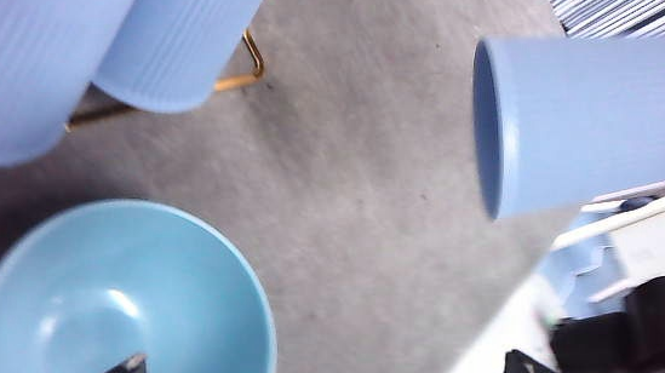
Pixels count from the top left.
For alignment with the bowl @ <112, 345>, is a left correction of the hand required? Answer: Yes.
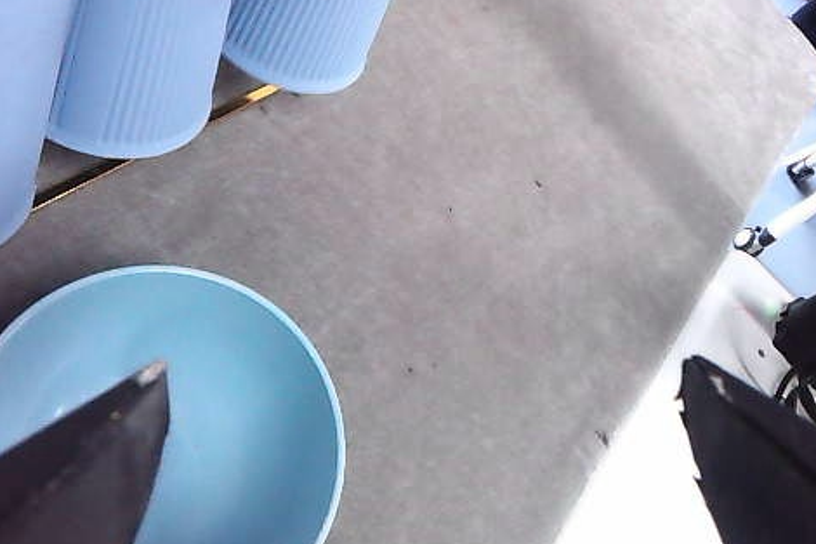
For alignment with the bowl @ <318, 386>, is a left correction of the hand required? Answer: Yes.
